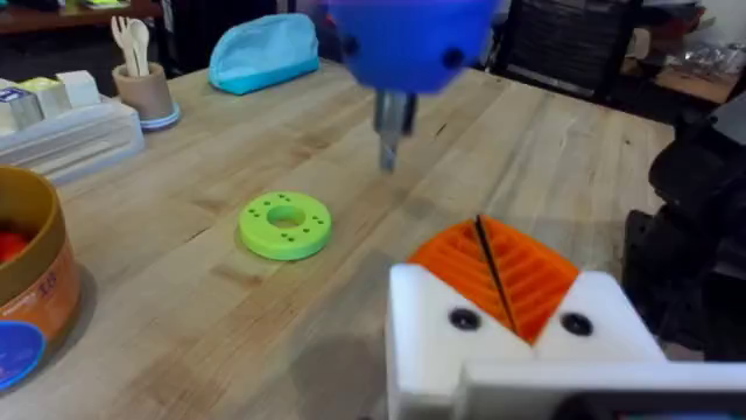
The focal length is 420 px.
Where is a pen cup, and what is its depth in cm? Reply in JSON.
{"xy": [147, 90], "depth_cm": 52.6}
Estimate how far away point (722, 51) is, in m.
1.72
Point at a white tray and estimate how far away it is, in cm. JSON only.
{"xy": [64, 123], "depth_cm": 44.9}
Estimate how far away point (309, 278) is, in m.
0.38
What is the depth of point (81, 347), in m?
0.30
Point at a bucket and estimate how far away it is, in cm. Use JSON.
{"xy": [42, 263], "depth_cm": 25.5}
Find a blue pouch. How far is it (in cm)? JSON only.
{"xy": [262, 53], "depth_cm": 69.1}
